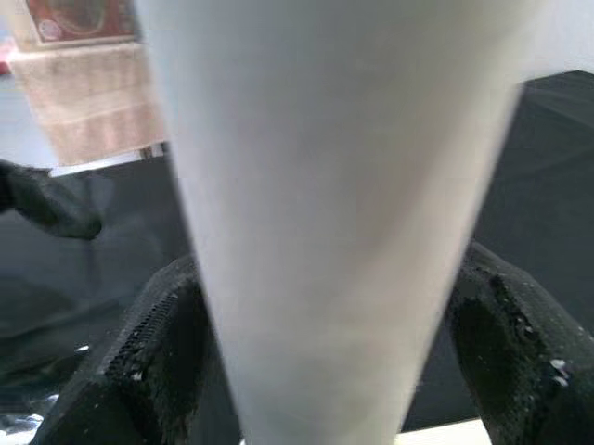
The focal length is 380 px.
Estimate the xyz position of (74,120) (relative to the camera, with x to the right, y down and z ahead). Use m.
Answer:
(-0.380, -0.169, 0.633)

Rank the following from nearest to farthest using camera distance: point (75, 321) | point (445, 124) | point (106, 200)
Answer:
point (445, 124)
point (75, 321)
point (106, 200)

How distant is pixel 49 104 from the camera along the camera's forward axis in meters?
0.602

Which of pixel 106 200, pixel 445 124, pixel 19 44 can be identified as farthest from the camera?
pixel 19 44

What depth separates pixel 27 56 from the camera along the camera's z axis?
1.862 ft

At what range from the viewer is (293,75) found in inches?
1.68

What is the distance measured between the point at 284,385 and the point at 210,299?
0.021 m

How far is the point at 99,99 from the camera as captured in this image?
63.4 centimetres

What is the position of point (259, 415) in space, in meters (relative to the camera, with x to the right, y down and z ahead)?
(-0.008, 0.040, 0.076)

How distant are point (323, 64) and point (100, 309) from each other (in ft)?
0.861

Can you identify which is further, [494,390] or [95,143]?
[95,143]

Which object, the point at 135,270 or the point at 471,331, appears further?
the point at 135,270

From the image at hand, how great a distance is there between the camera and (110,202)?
33.8cm

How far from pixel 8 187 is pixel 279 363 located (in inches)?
7.17

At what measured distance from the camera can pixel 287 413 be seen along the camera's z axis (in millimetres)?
73

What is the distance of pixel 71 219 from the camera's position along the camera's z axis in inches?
7.34

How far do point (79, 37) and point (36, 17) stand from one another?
0.056 metres

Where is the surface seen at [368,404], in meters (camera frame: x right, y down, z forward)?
(0.013, 0.035, 0.071)

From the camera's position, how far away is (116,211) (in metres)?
0.328

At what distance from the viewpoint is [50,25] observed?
56.7 cm

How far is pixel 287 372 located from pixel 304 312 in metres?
0.016

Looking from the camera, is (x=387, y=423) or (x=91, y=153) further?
(x=91, y=153)

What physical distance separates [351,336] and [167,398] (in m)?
0.034
